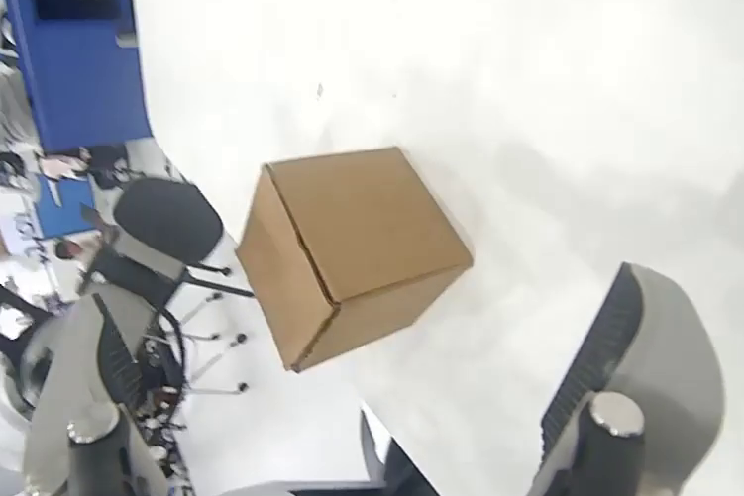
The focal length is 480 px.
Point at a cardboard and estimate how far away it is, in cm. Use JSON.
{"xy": [345, 253], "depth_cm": 21.1}
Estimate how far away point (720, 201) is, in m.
0.149
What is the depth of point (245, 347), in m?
2.556
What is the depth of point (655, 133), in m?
0.159
